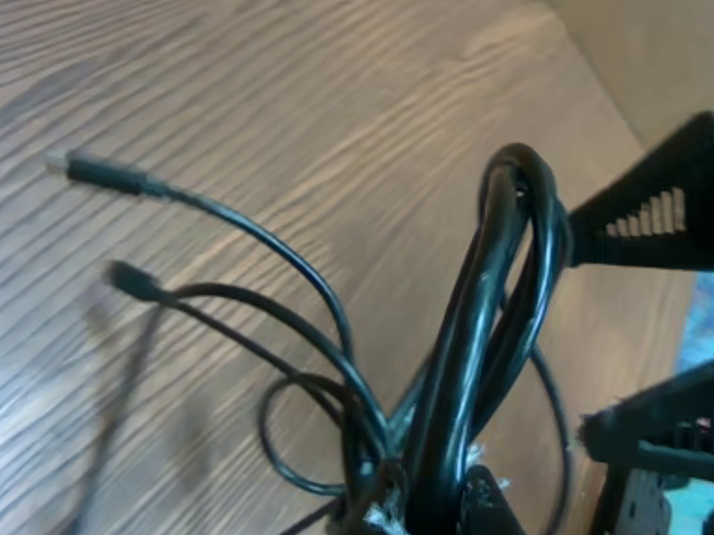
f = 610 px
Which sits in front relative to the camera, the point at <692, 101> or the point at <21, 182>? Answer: the point at <21, 182>
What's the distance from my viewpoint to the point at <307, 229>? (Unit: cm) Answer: 40.8 centimeters
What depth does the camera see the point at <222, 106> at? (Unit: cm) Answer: 40.0 centimeters
